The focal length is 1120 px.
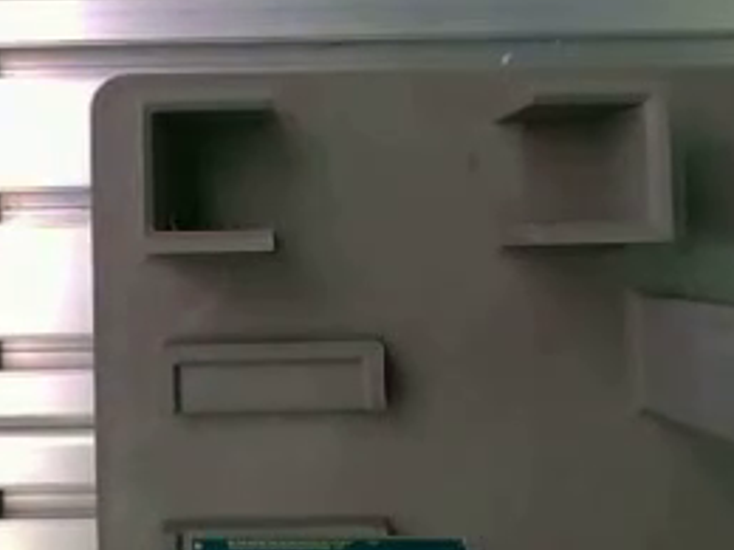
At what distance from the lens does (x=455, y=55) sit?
30.7 centimetres

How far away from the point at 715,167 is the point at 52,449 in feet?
0.638

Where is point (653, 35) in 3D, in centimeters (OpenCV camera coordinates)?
(7.9, -6.7, 31.3)

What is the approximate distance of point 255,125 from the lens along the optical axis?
293 mm

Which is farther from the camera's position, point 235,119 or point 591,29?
point 591,29

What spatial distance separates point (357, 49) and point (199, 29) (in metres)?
0.044

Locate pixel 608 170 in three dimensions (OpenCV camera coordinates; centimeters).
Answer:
(6.2, -2.8, 29.5)

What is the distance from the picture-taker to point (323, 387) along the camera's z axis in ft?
0.948

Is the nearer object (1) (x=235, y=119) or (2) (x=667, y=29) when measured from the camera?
(1) (x=235, y=119)

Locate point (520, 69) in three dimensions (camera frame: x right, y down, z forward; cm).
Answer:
(4.1, -5.6, 30.3)

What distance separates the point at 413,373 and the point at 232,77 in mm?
93

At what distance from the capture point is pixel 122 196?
11.52 inches

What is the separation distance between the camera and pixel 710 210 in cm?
30.9

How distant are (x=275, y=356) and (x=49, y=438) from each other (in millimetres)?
68

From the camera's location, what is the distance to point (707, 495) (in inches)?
12.26

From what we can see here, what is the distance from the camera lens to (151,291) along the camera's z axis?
29.3cm

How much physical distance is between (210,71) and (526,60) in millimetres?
87

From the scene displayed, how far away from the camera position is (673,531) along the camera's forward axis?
12.23 inches

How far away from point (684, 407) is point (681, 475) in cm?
4.0

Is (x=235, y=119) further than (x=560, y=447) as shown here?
No

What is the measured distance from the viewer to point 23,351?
0.987 feet
